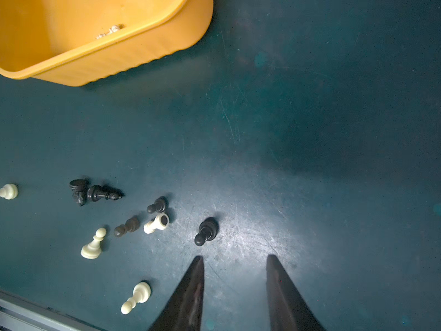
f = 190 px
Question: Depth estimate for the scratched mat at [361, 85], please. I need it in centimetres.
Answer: 17.2 cm

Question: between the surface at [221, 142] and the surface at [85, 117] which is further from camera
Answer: the surface at [85, 117]

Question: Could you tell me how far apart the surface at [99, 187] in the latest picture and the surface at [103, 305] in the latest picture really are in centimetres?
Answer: 15.5 cm

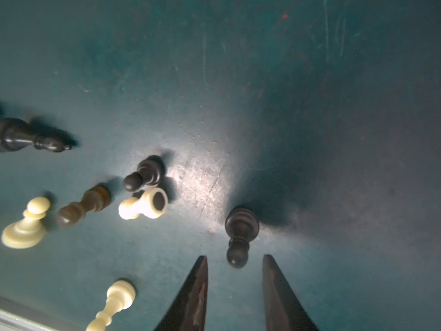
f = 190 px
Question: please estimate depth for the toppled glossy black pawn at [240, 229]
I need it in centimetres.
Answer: 10.5 cm

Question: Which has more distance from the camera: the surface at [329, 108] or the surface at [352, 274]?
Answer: the surface at [352, 274]

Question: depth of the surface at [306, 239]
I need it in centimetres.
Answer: 11.8 cm

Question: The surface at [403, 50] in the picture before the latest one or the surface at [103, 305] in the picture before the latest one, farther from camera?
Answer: the surface at [103, 305] in the picture before the latest one

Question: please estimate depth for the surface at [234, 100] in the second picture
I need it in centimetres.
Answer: 10.4 cm

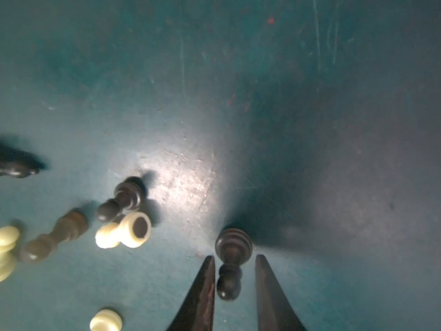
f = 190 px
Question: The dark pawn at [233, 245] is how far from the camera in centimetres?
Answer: 10.0 cm

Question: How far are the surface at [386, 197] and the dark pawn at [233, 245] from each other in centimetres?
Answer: 8.4 cm

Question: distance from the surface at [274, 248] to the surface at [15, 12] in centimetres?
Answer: 17.9 cm

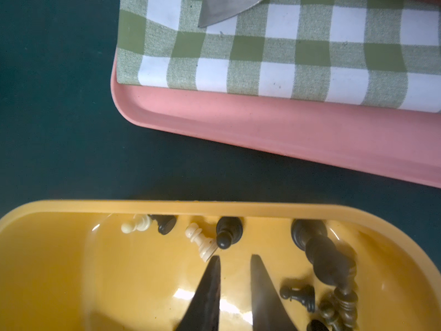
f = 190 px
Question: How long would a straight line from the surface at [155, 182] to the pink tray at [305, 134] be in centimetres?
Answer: 13.1 cm

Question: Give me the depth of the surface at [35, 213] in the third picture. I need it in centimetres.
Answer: 13.2 cm

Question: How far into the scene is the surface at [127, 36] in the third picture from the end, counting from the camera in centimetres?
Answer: 10.6 cm

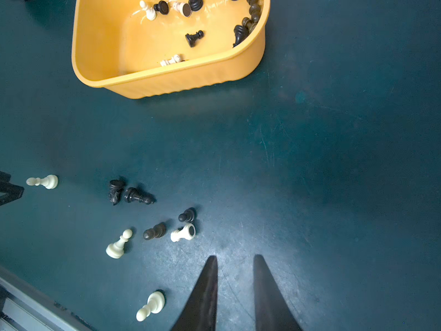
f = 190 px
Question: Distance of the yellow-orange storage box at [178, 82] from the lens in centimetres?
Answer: 22.4 cm

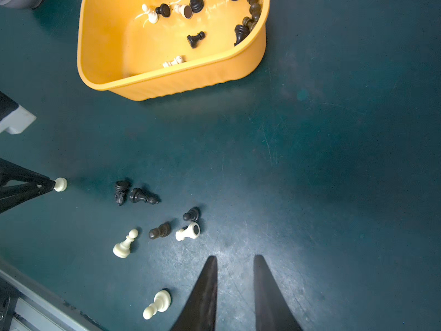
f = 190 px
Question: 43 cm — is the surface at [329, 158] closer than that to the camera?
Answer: yes

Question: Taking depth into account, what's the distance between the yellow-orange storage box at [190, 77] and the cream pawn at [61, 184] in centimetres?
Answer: 28.4 cm

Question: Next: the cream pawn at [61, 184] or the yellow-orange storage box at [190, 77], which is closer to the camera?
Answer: the yellow-orange storage box

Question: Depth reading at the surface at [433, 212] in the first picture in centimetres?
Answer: 16.0 cm

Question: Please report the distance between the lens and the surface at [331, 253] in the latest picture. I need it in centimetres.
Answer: 19.1 cm

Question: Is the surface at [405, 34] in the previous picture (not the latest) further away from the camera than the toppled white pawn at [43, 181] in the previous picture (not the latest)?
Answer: no

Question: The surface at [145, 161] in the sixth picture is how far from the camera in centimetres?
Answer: 28.2 cm

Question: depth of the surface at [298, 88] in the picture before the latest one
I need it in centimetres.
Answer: 22.1 cm

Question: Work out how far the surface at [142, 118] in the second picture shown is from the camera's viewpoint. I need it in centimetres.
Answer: 11.8 cm

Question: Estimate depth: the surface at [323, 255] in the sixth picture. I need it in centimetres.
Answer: 19.3 cm

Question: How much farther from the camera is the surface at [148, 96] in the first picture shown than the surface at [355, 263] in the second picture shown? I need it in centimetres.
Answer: 12.0 cm

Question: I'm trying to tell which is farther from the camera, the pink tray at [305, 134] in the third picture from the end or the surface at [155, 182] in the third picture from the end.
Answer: the surface at [155, 182] in the third picture from the end

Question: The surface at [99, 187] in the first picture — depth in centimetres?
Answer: 24.6 cm

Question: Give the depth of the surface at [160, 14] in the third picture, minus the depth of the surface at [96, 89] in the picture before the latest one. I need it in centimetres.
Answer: -23.8 cm

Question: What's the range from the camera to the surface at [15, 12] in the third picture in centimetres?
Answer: 9.6 cm

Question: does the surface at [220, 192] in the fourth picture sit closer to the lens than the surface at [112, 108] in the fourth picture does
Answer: yes

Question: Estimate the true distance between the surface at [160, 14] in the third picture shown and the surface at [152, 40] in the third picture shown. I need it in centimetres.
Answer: 1.1 cm

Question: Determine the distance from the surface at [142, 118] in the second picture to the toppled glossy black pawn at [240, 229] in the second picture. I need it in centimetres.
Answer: 8.6 cm

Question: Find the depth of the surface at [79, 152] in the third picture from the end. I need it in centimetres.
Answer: 18.8 cm

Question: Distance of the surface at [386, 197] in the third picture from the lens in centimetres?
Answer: 9.3 cm

